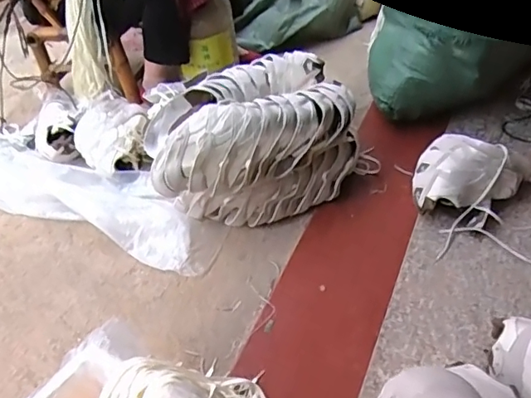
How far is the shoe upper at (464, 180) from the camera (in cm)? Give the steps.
Edges: (415, 164), (515, 193)
Real size ≈ 22.7 cm
Size in the image = √((515 − 415)² + (193 − 164)²) = 104 px
Focal length ≈ 530 px
Distance from the camera = focal length × real size / size in the image = 530 × 22.7 / 104 = 115.7 cm
